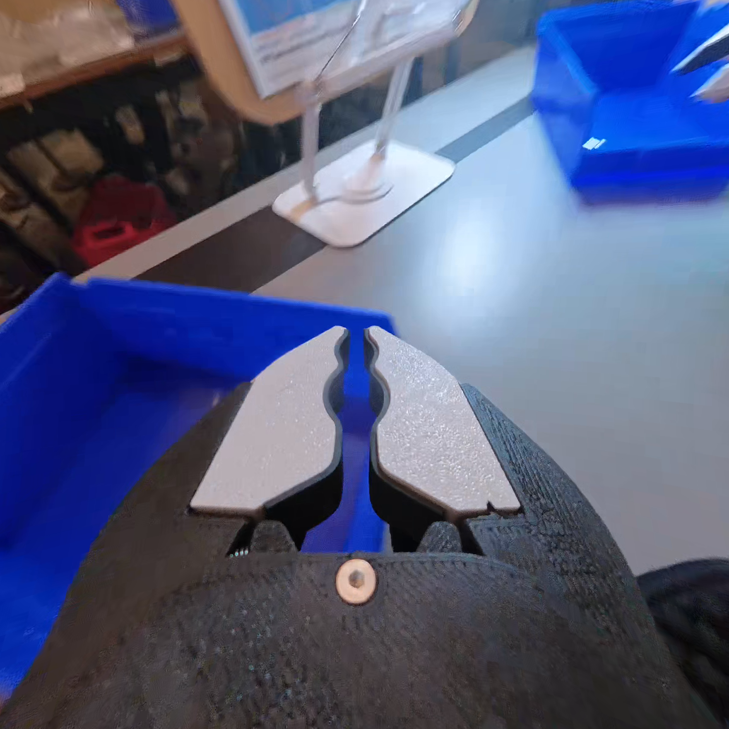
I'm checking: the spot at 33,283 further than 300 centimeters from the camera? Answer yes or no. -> No
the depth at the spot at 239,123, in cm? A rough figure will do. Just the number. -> 184
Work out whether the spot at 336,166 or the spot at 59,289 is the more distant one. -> spot at 336,166
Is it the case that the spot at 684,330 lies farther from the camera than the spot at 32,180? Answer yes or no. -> No
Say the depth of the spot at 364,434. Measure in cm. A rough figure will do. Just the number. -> 28
